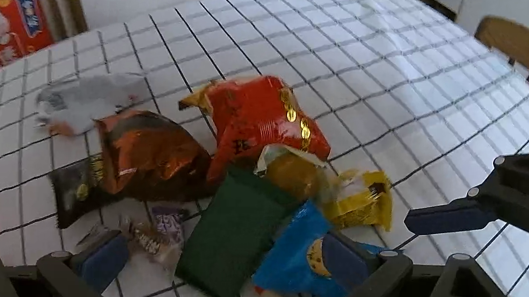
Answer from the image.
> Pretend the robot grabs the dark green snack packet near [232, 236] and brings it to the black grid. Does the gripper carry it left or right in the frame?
right
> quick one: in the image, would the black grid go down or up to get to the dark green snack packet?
down
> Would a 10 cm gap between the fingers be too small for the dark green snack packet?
no
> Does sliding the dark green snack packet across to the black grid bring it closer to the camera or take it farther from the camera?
farther
